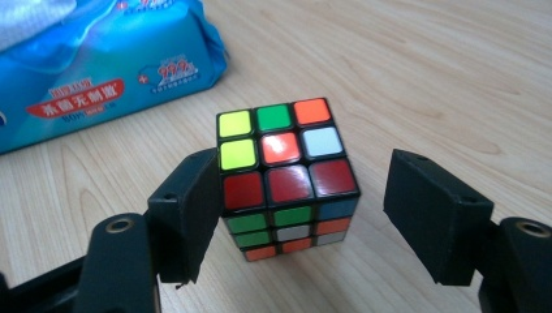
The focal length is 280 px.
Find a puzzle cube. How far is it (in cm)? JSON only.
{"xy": [284, 171], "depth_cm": 11.7}
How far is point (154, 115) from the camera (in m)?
0.222
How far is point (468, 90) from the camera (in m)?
0.218
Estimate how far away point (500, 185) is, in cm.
16.8
